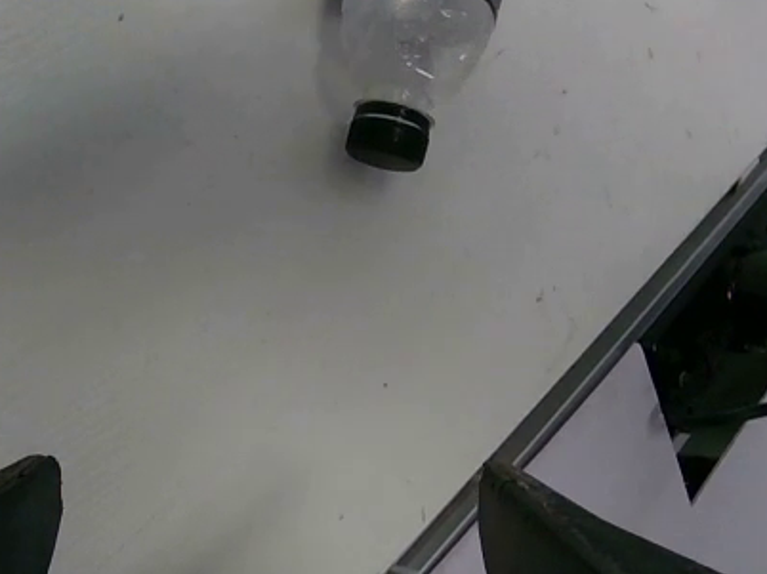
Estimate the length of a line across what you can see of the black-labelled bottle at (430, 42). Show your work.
Actual size ≈ 5.4 cm
Edges: (341, 21), (479, 54)
Size in pixels = √((479 − 341)² + (54 − 21)²) = 142 px
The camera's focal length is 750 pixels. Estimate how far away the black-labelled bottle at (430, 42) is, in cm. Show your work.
Depth = focal length × actual size ÷ size in pixels = 750 × 5.4 ÷ 142 = 28.5 cm
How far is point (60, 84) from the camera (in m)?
0.248
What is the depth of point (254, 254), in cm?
29.1
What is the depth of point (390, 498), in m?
0.332
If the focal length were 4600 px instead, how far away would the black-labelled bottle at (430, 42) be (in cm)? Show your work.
Depth = focal length × actual size ÷ size in pixels = 4600 × 5.4 ÷ 142 = 174.9 cm
